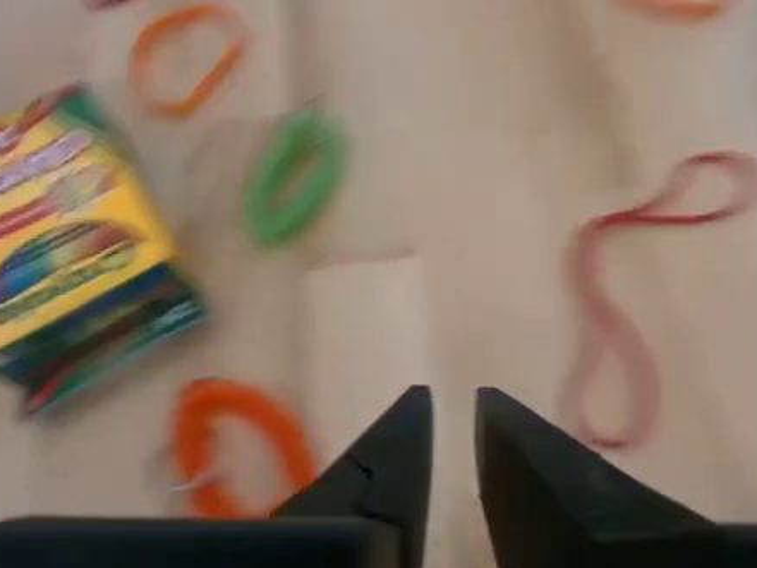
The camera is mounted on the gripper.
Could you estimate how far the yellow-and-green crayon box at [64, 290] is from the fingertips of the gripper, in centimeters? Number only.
14.8
